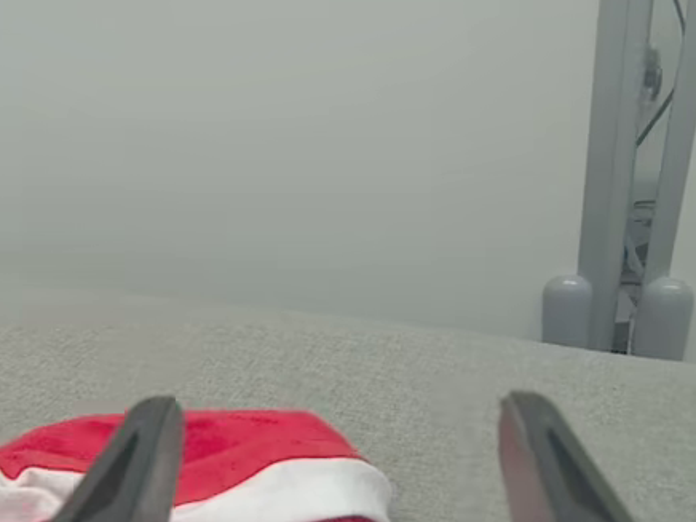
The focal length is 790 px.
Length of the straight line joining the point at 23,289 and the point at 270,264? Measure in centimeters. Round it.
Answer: 27 centimeters
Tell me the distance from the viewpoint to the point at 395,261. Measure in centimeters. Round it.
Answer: 67 centimeters
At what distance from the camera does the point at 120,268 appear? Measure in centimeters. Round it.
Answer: 77 centimeters
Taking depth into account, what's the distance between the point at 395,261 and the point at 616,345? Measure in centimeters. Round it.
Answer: 20 centimeters
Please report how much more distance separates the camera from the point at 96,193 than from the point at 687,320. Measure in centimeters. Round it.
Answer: 11 centimeters
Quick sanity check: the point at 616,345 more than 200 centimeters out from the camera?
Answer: no
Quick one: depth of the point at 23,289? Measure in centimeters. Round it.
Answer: 47 centimeters
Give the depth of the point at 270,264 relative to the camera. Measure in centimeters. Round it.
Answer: 71 centimeters
